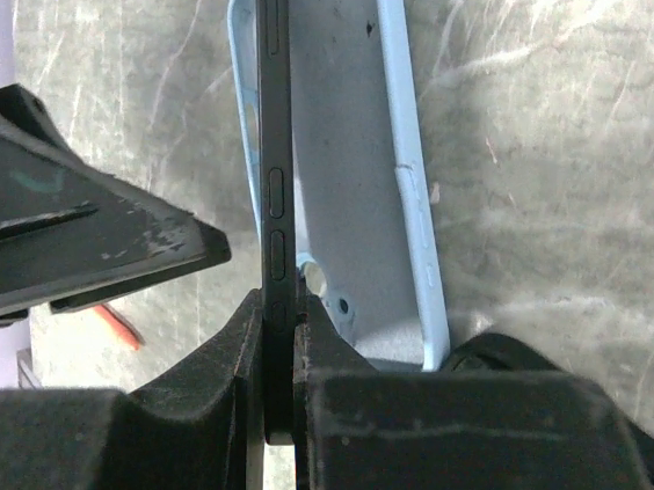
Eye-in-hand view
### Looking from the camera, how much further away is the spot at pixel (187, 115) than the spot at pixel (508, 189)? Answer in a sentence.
The additional distance from the camera to the spot at pixel (187, 115), beyond the spot at pixel (508, 189), is 10.1 cm.

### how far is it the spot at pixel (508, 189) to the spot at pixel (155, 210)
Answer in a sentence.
Measured in 3D, the distance from the spot at pixel (508, 189) to the spot at pixel (155, 210) is 10.6 cm.

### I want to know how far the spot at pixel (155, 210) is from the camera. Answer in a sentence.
Relative to the camera, the spot at pixel (155, 210) sits at a depth of 15.7 cm.

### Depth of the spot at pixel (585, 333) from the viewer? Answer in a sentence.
The spot at pixel (585, 333) is at a depth of 13.6 cm.

